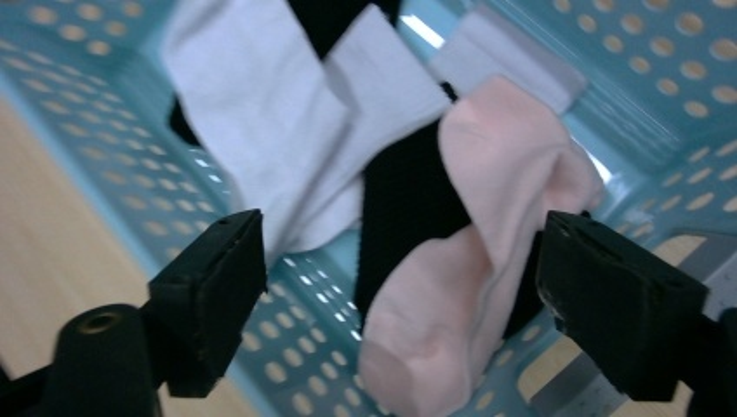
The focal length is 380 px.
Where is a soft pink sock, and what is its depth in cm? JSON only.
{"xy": [520, 171], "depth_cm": 15.2}
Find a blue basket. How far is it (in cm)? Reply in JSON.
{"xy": [650, 119], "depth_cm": 18.0}
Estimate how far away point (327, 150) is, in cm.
18.1
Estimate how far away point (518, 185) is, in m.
0.148
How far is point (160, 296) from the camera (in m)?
0.063
